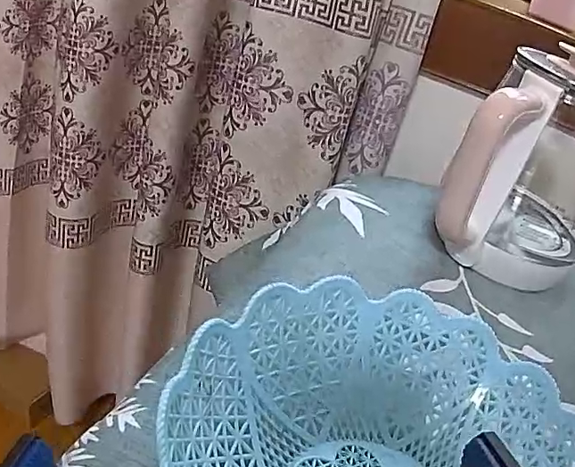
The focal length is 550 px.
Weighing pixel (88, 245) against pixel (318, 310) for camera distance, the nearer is pixel (318, 310).
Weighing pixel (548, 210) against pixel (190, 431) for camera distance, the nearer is pixel (190, 431).
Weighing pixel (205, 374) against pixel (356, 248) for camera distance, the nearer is pixel (205, 374).
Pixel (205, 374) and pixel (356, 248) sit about 0.231 metres from each other.
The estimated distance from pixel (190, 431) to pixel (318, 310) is 0.092 metres.
